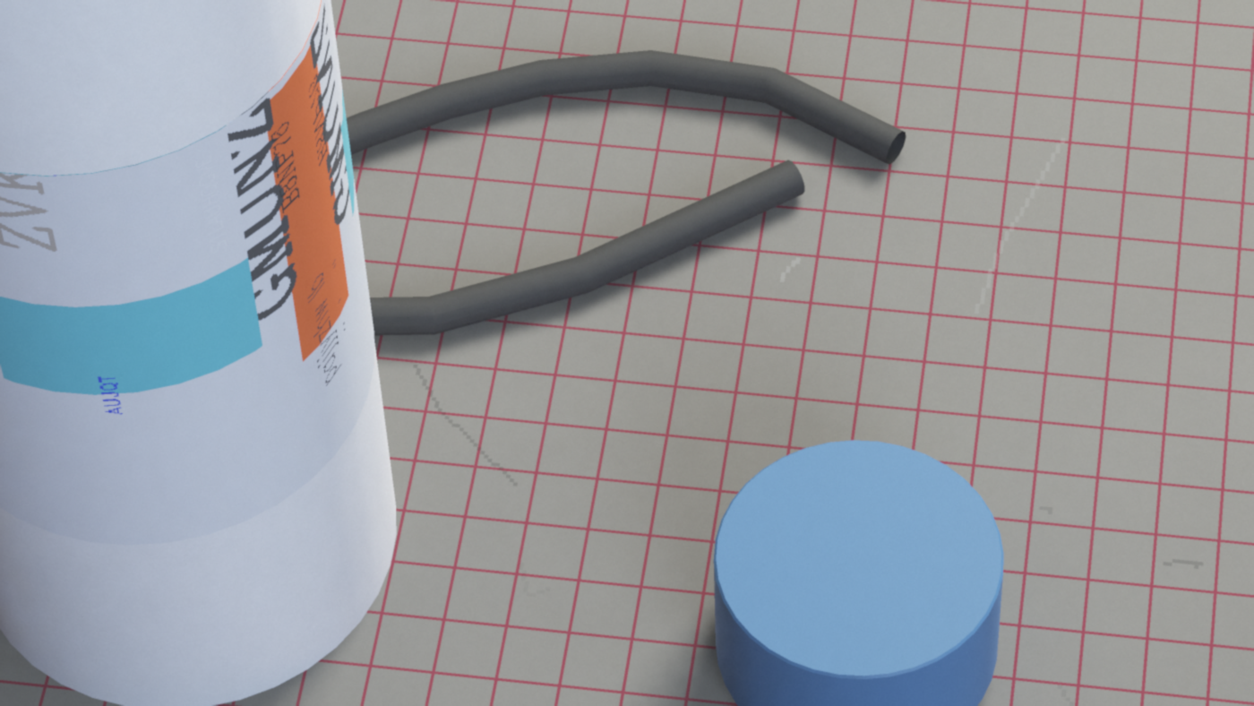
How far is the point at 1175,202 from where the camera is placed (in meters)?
0.621

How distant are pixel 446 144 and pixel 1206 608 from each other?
0.139 metres

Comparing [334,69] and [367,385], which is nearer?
[334,69]

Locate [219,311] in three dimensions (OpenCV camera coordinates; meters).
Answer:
(-0.050, -0.005, 0.507)

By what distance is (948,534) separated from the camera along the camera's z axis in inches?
22.02

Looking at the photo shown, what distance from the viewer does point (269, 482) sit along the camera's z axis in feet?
1.766

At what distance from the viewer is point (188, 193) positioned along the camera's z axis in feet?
1.602

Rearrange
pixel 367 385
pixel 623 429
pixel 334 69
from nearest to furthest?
pixel 334 69, pixel 367 385, pixel 623 429

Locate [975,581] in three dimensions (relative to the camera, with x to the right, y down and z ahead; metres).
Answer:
(0.047, 0.031, 0.554)

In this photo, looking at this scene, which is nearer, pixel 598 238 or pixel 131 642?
pixel 131 642

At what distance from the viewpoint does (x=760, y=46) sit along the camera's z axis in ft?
2.107

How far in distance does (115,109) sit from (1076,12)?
0.216m

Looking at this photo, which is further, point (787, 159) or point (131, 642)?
point (787, 159)

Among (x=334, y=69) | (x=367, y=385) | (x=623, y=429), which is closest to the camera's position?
(x=334, y=69)

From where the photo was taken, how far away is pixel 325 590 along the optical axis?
22.25 inches

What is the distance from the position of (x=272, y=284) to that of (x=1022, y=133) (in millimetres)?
160

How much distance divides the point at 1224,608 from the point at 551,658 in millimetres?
94

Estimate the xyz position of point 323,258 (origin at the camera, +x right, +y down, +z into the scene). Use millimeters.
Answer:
(-38, -12, 519)

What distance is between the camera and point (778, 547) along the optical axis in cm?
55.9

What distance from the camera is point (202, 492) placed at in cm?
53.3

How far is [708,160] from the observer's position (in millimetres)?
628
